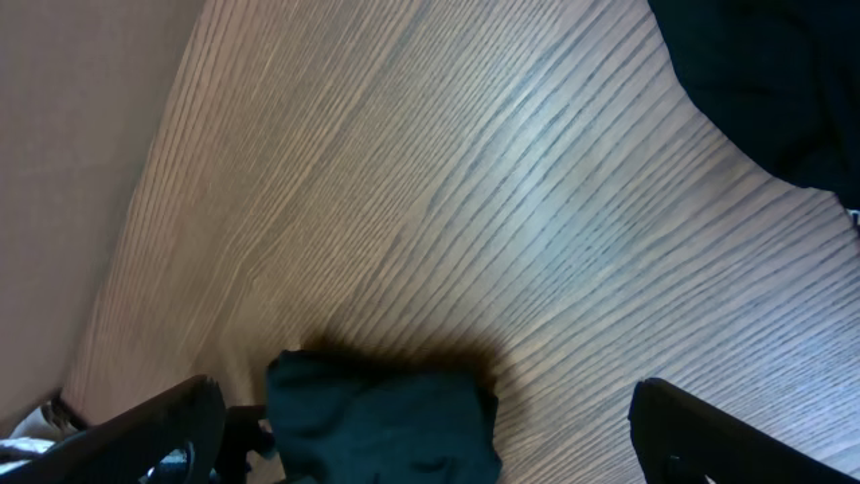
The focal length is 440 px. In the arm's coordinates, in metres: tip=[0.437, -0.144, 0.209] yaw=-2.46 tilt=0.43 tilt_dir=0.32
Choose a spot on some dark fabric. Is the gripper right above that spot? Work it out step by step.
Dark fabric: at (380, 425)
Spot straight below the gripper: (556, 210)
Gap right in the picture ≈ -0.109 m
Gap up in the picture ≈ -0.166 m
Picture right, in the arm's axes = (cos(yaw), sin(yaw)) = (cos(-2.46), sin(-2.46)) = (-0.777, -0.630)
Picture up, in the arm's axes = (-sin(yaw), cos(yaw)) = (0.630, -0.777)
Move = gap right · picture right + gap up · picture up = -0.109 · (-0.777, -0.630) + (-0.166) · (0.630, -0.777) = (-0.020, 0.198) m
New position = tip + move = (0.437, -0.144) + (-0.020, 0.198) = (0.417, 0.054) m
Distance to move = √((-0.020)² + 0.198²) = 0.199 m
Lined up (within 0.02 m)? 0.199 ≥ 0.02, so no
